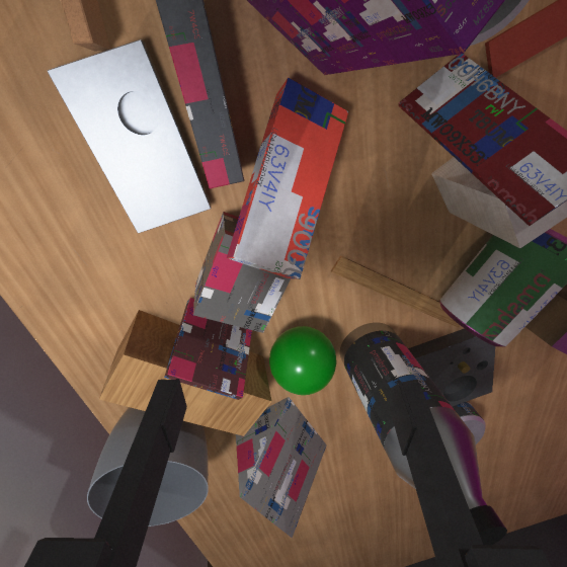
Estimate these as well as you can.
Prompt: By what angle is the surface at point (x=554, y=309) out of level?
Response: 90 degrees

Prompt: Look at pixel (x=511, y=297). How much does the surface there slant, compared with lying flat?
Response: 35 degrees

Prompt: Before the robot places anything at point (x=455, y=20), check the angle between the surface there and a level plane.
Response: 0 degrees

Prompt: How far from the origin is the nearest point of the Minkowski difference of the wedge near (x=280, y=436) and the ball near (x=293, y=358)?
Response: 61mm

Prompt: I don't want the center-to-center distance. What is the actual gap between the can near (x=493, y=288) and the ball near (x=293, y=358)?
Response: 118mm

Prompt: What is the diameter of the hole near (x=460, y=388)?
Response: 46mm

